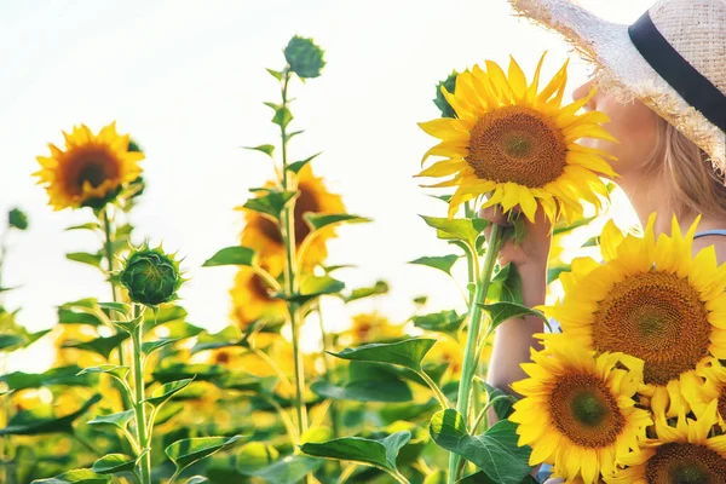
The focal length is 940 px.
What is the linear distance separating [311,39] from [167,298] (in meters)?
0.78

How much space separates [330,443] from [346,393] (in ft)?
2.10

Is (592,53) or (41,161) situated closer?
(592,53)

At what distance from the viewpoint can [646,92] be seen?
1403 millimetres

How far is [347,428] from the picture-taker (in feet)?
7.71

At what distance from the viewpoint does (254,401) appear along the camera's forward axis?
2223 mm

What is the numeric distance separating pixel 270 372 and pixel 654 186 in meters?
1.54

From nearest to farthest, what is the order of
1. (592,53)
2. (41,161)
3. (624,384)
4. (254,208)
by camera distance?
1. (624,384)
2. (592,53)
3. (254,208)
4. (41,161)

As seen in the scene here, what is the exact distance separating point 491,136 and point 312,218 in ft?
2.54

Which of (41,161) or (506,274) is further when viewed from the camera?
(41,161)

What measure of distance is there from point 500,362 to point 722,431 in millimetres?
498

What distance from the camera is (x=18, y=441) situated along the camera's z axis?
284 cm

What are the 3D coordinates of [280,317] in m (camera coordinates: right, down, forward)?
(-0.20, 0.18, 2.29)

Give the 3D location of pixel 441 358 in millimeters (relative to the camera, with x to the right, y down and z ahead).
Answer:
(231, 345, 2785)

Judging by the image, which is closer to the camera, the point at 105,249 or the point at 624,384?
the point at 624,384

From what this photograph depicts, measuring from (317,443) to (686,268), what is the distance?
0.53 meters

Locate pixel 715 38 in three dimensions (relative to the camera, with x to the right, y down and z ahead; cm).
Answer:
(53, -31, 142)

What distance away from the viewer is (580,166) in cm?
126

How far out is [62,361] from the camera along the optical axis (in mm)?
3352

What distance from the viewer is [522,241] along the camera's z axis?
4.65 ft

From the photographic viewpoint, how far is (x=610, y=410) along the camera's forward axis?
1.13 meters

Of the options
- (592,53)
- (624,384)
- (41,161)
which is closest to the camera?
(624,384)

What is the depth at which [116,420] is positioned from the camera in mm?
1372
